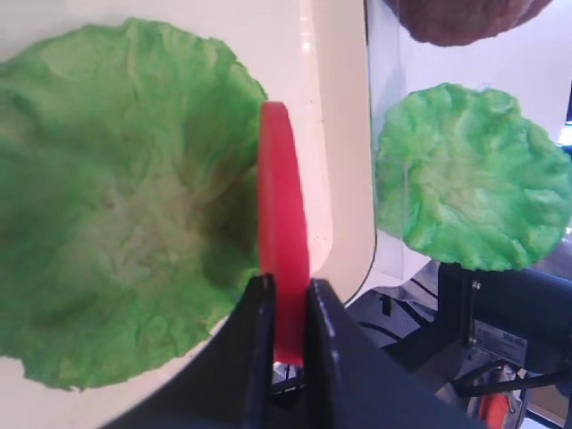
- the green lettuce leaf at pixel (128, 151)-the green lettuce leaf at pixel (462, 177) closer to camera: green lettuce leaf at pixel (128, 151)
